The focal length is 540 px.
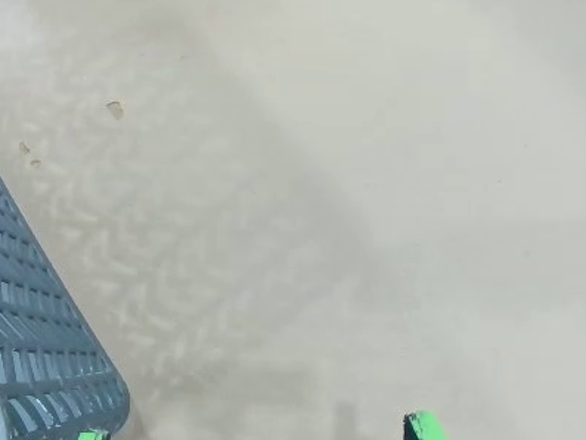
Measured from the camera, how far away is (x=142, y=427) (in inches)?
9.39

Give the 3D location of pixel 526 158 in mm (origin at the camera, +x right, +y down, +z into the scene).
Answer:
(122, -33, 260)

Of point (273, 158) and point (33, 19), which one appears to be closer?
point (273, 158)

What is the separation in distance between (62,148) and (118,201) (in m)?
0.050

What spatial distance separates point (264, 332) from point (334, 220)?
6.3 centimetres

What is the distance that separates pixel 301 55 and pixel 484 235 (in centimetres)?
13.4

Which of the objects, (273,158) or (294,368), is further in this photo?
(273,158)

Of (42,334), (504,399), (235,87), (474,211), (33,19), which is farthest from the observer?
(33,19)

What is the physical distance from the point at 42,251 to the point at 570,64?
12.32 inches

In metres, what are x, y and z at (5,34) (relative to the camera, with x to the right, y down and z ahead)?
(-0.185, -0.126, 0.301)

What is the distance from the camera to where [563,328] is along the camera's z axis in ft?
0.783

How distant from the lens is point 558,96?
0.268m

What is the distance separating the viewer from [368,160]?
0.867 ft

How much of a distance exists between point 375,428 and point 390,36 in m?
0.204

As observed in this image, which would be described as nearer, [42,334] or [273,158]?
[42,334]

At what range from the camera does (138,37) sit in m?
0.291

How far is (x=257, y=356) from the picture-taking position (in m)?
0.244

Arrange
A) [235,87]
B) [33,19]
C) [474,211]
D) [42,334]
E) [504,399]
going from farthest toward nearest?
1. [33,19]
2. [235,87]
3. [474,211]
4. [504,399]
5. [42,334]

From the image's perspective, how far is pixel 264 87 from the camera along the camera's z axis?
277 millimetres

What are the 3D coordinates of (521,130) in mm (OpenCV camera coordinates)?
(121, -49, 264)

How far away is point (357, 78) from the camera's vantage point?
0.903 feet

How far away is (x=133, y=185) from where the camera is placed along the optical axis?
0.268 m

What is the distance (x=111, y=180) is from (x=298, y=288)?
0.372 feet
